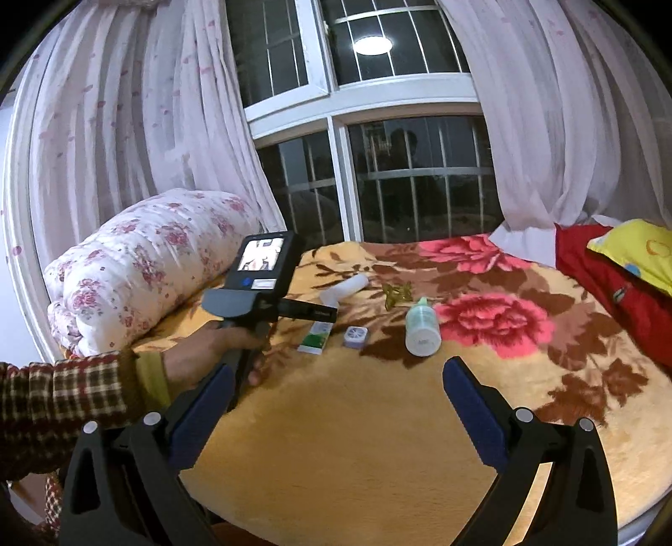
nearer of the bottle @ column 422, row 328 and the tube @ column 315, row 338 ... The bottle.
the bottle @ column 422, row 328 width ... 0.04 m.
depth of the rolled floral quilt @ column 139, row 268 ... 0.40 m.
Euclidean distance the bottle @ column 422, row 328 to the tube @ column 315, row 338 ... 0.16 m.
